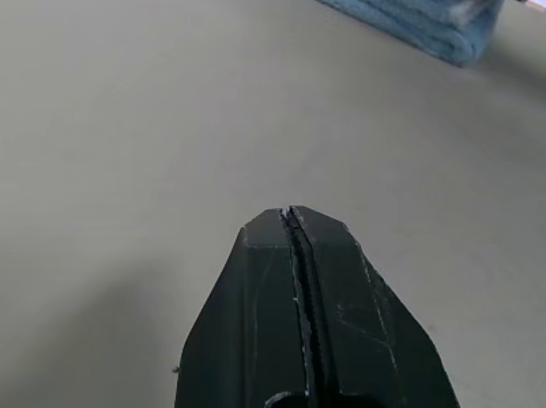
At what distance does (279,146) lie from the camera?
0.206m

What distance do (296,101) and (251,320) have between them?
0.183m

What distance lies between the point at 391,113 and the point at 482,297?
0.109 meters

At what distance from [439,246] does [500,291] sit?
24mm

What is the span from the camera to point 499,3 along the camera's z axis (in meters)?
0.341

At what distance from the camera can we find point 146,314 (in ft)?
0.431

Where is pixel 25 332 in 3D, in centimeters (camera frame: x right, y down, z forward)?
(-5.5, 2.9, 11.7)

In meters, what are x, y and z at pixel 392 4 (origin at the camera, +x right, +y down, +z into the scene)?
(0.075, -0.125, 0.335)

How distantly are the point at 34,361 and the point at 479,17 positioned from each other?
322mm

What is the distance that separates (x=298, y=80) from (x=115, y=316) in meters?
0.163

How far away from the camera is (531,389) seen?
158 millimetres

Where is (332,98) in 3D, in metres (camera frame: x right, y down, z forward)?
(0.028, -0.049, 0.251)

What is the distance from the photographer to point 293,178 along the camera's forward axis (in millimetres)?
193

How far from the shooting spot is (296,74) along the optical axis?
262mm

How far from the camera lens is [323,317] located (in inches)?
2.63

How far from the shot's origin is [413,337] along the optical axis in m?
0.067

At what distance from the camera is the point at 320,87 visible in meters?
0.257
